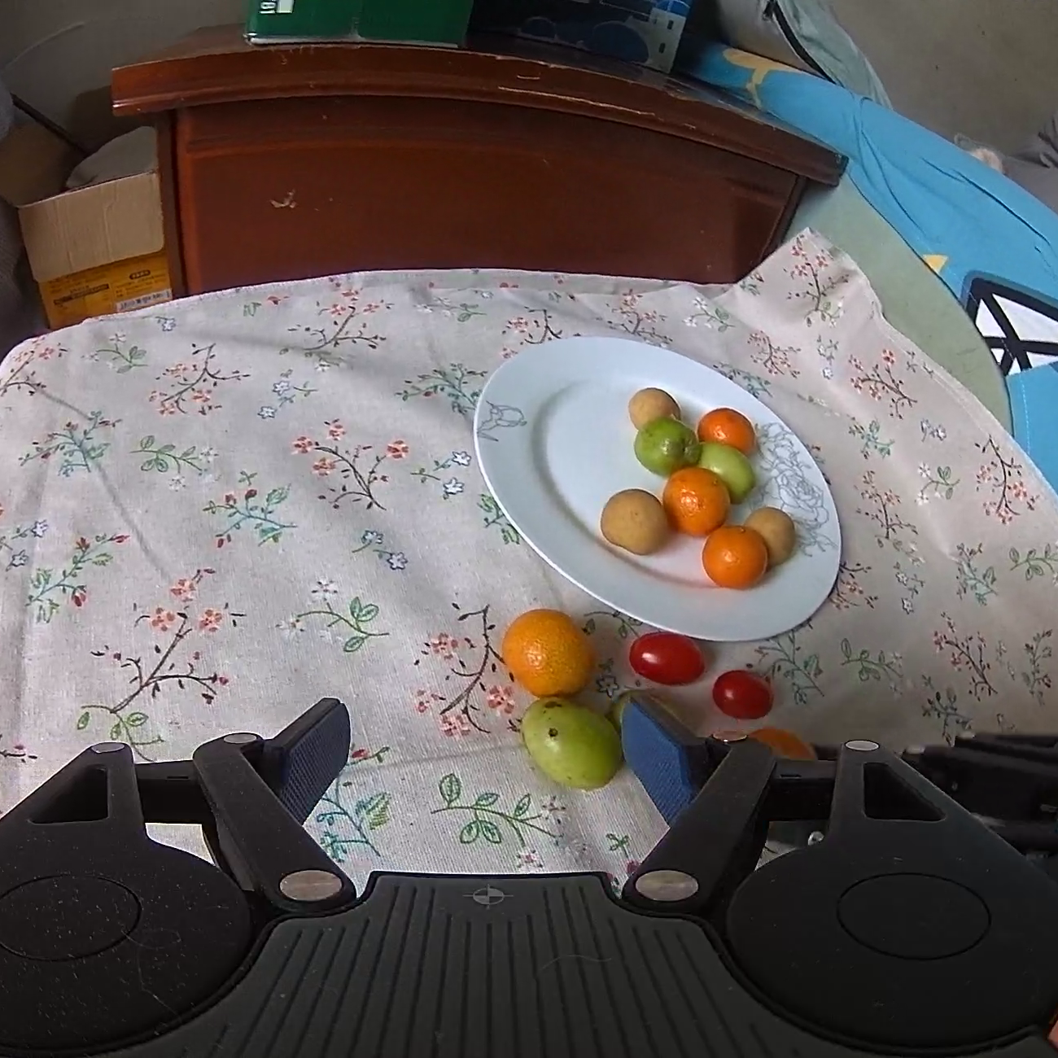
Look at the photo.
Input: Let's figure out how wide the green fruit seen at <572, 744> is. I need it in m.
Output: 0.036m.
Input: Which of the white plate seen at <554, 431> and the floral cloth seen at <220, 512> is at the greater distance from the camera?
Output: The white plate.
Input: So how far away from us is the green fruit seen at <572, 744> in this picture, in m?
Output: 0.189m.
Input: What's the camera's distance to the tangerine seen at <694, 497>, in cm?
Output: 26.3cm.
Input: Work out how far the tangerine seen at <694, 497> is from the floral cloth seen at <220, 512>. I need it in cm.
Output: 21.0cm.
